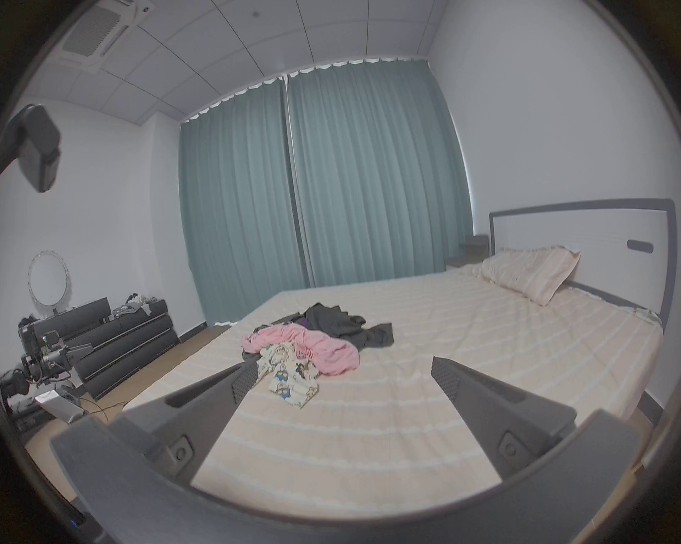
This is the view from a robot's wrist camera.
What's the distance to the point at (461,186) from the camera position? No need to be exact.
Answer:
Around 155 centimeters.
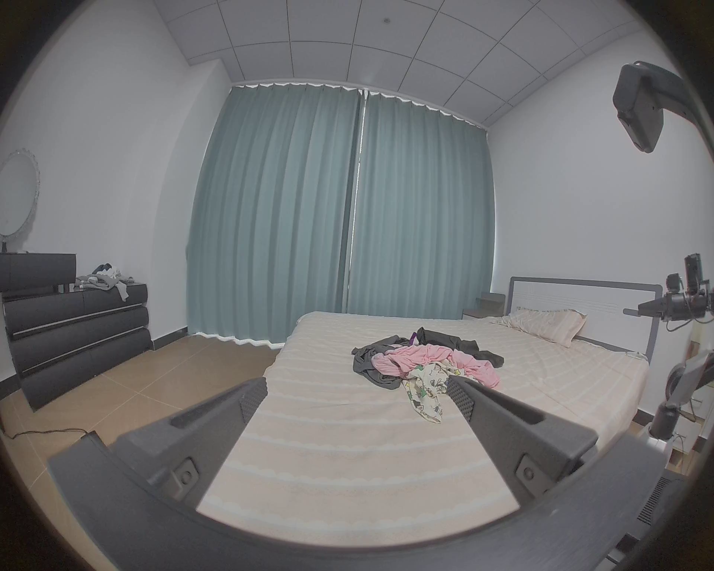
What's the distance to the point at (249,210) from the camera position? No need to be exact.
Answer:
Around 158 centimeters.
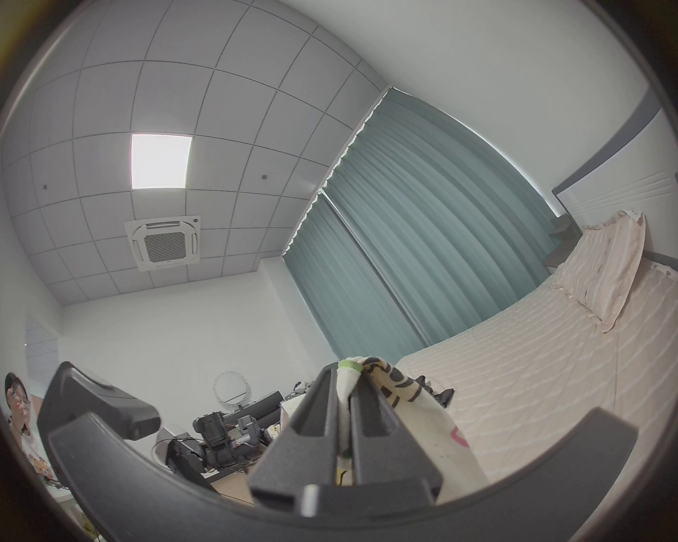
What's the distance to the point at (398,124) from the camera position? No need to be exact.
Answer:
Around 166 centimeters.
